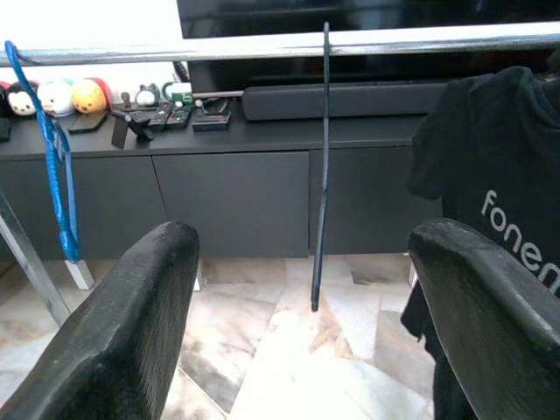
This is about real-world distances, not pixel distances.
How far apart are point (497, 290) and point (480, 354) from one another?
1.6 centimetres

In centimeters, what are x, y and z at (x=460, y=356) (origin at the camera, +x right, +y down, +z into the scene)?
(4.0, 3.4, 8.0)

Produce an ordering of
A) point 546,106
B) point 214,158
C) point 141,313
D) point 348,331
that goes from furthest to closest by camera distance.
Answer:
point 348,331, point 214,158, point 546,106, point 141,313

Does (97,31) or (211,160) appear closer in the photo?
(211,160)

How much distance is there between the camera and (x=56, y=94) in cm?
103.8

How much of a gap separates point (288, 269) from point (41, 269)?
791 millimetres

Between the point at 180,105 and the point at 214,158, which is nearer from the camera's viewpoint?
the point at 214,158

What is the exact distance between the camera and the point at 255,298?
3.726 ft

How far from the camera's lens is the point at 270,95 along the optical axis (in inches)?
35.23

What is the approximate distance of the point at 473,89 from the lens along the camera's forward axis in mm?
405

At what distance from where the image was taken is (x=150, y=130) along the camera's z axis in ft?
2.980

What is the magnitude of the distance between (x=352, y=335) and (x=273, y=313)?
24.2 centimetres

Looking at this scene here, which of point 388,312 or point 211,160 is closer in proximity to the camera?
point 211,160

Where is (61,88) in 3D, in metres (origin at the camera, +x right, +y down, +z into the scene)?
(-0.662, -0.353, 1.040)

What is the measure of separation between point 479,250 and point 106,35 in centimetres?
123.7

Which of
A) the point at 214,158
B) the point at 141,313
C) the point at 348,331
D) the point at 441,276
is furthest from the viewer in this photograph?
the point at 348,331

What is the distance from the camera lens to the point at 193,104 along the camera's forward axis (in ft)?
3.426

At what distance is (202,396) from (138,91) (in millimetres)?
914

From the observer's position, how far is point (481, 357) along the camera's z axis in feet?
0.234

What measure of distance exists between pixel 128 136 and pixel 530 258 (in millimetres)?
859

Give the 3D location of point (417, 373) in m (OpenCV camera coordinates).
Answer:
(0.341, 0.426, 0.908)

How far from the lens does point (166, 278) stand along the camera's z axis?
0.072 metres

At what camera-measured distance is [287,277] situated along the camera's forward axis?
121.0 centimetres
